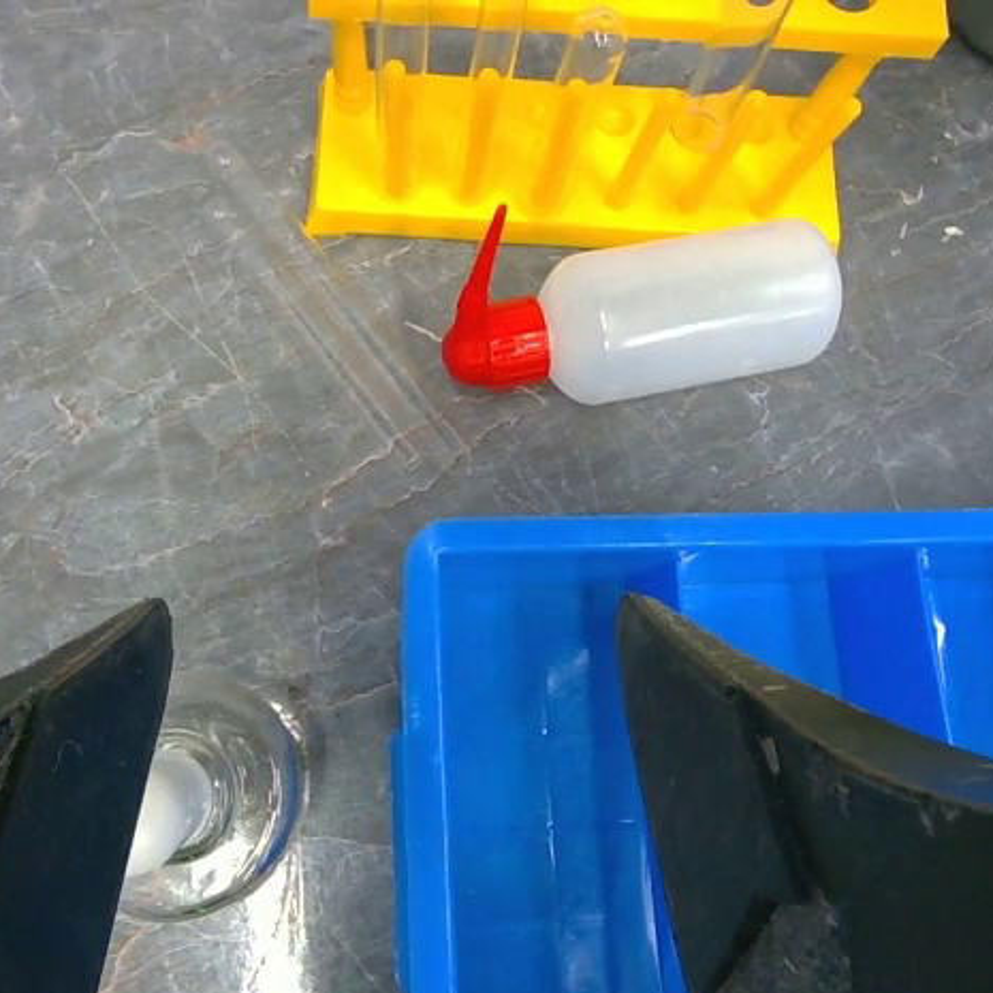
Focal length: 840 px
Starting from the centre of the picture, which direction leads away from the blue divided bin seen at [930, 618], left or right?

left

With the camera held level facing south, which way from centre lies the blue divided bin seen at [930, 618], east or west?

west

